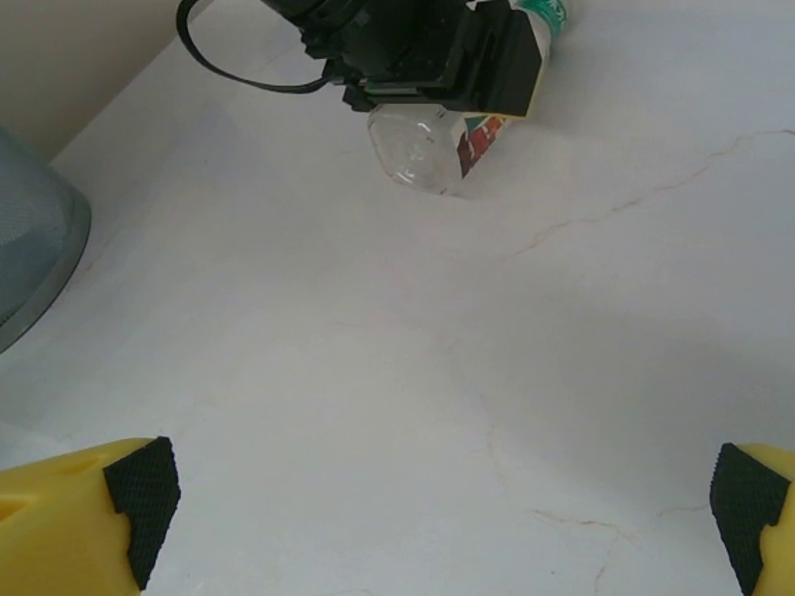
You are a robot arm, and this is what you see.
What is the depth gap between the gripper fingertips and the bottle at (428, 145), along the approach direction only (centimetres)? 24.9 cm.
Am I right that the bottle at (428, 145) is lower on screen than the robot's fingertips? No.
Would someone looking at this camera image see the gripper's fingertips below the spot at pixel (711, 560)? No.
